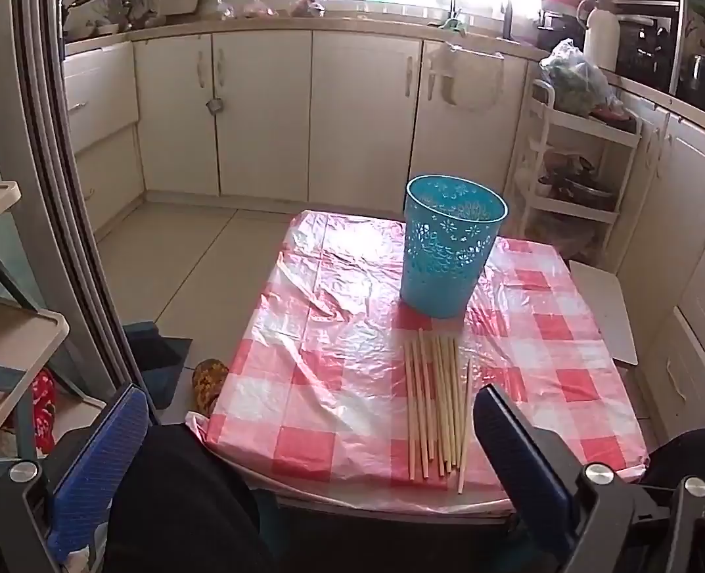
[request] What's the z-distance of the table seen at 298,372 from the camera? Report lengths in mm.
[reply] The camera is 447 millimetres from the table seen at 298,372.
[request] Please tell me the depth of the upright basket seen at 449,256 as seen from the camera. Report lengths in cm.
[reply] Its depth is about 48 centimetres.
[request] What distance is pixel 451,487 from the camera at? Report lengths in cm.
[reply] It's about 34 centimetres away.
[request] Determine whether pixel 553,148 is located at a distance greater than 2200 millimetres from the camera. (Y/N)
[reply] N
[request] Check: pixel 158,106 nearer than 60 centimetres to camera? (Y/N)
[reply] N
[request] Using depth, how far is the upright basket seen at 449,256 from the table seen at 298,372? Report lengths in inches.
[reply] Close to 9 inches.
